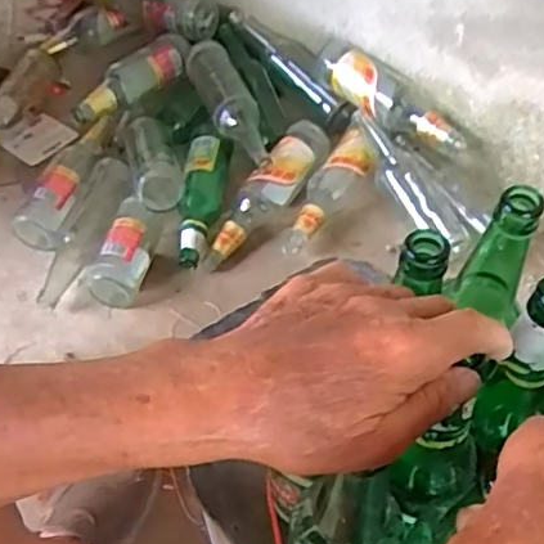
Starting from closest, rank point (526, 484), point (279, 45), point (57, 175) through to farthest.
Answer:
point (526, 484), point (57, 175), point (279, 45)

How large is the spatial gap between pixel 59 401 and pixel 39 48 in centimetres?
131.7

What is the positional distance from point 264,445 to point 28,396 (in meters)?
0.09

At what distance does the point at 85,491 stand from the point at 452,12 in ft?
2.64

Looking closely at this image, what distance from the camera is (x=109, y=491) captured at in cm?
79.1

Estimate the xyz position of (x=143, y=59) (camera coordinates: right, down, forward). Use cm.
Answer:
(-19.9, -32.0, 119.9)

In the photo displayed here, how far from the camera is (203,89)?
4.144 ft

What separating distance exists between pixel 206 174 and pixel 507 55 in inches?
17.72

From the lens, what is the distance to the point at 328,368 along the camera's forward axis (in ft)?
0.95

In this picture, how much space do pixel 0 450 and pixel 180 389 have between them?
7.1cm

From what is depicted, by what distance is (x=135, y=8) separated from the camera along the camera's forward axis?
4.786 feet

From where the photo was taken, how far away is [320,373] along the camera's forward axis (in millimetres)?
289

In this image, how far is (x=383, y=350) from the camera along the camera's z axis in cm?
29.5

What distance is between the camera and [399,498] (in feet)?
1.37

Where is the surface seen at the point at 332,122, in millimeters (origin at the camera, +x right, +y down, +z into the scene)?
(100, -236, 1235)

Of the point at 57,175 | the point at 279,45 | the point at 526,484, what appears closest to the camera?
the point at 526,484

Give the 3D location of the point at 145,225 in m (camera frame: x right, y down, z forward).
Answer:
(-0.182, -0.061, 1.078)

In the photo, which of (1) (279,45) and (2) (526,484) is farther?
(1) (279,45)

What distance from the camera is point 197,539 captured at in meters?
0.80

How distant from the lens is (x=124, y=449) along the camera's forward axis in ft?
0.89

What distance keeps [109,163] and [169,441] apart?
3.143ft
